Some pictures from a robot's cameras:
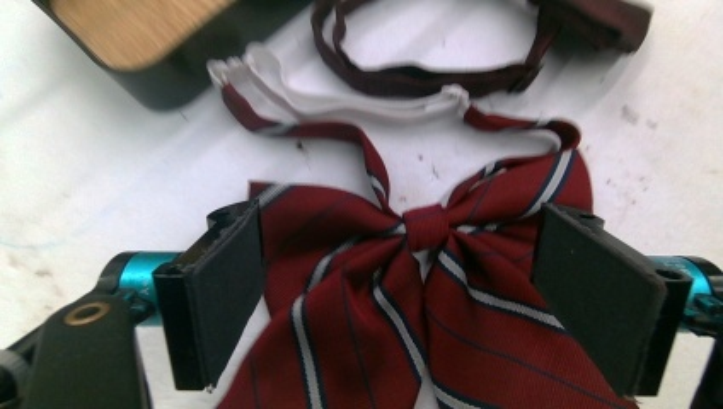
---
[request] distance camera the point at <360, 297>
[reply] 5.1 inches
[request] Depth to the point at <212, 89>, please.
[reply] 6.8 inches
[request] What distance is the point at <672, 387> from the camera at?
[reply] 5.1 inches
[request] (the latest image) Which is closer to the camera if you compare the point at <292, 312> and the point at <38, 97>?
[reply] The point at <292, 312>
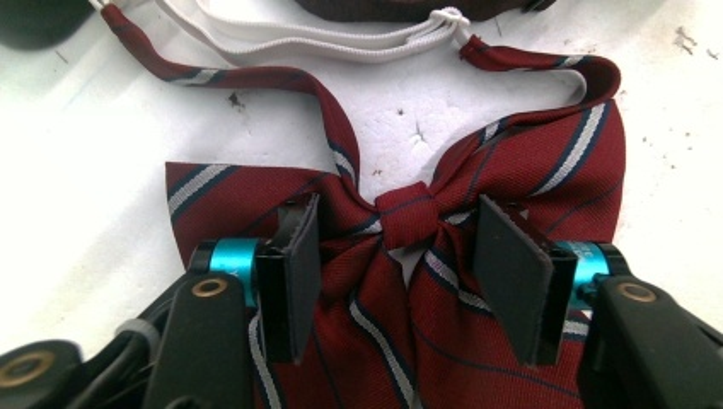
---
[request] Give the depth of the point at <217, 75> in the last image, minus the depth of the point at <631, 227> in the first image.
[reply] -1.6 inches
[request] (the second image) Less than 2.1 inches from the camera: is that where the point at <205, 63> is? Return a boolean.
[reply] False
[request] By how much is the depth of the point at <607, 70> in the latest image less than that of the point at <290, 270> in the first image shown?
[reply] 1.3 inches
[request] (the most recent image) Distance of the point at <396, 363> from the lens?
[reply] 4.2 inches
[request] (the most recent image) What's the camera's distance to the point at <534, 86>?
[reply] 4.6 inches
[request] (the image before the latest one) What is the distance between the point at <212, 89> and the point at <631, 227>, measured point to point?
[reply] 7.5 inches
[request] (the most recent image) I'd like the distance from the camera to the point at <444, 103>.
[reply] 4.6 inches
